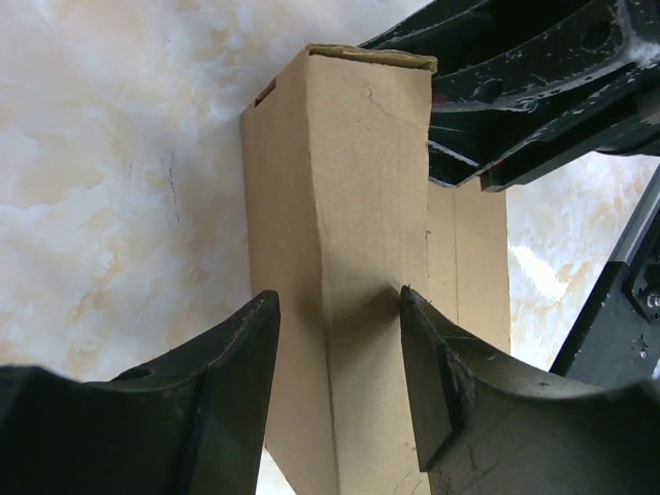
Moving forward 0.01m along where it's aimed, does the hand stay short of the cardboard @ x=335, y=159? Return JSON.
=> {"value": true}
